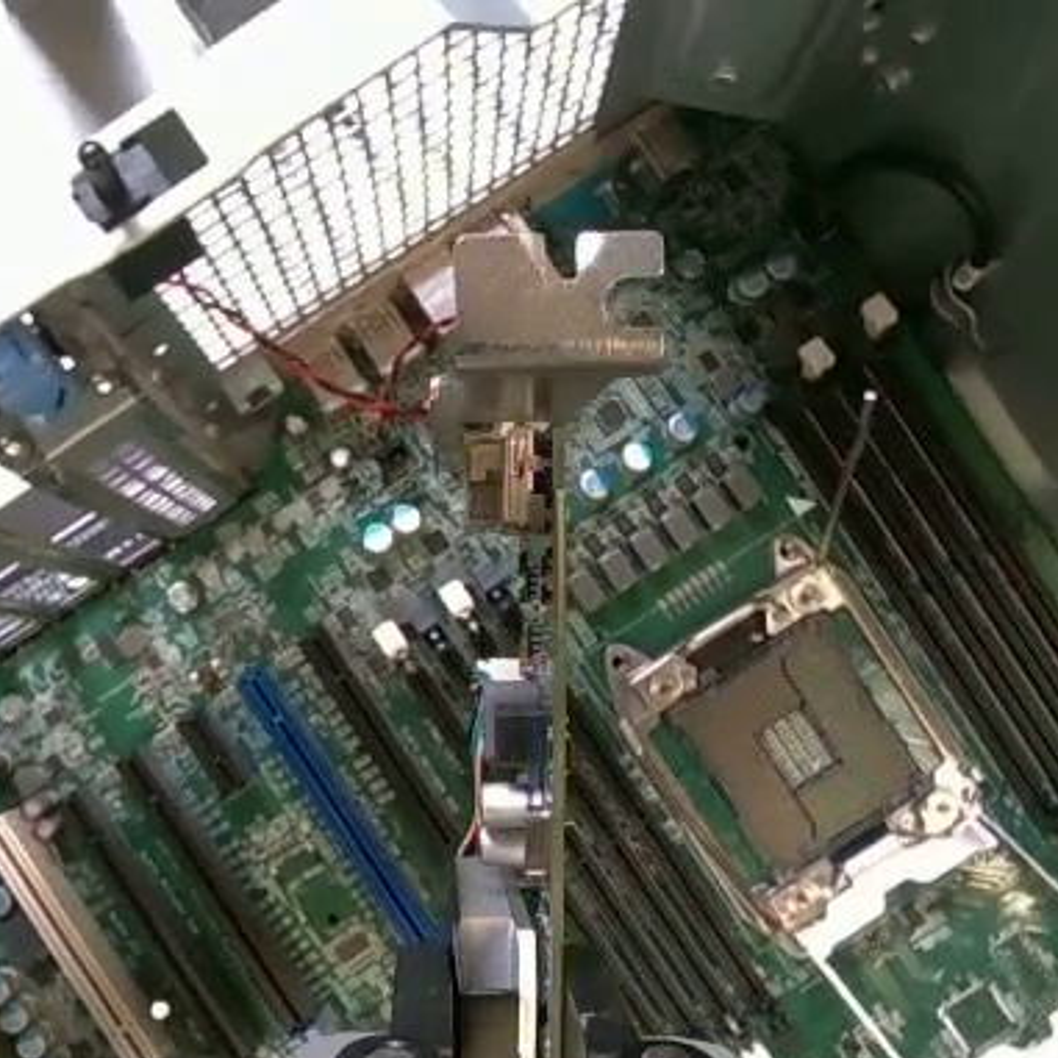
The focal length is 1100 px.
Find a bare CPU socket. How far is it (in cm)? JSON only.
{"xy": [792, 734], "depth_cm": 30.2}
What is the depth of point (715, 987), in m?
0.299
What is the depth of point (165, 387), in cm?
23.7
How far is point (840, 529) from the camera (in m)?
0.302
